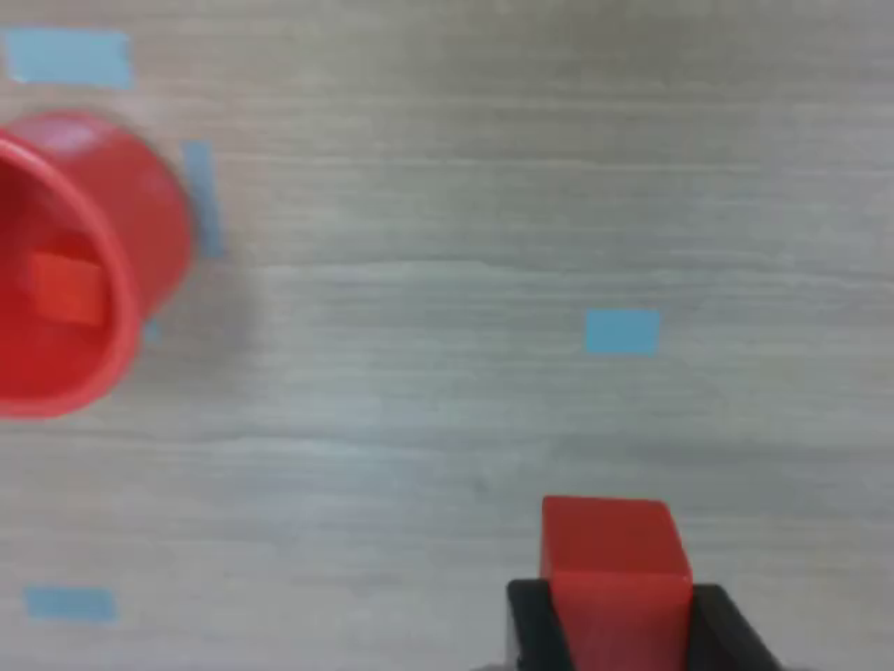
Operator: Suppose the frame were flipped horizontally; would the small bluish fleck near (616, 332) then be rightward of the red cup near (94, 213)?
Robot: No.
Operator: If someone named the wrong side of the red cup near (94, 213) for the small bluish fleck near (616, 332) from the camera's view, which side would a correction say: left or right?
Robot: Right.
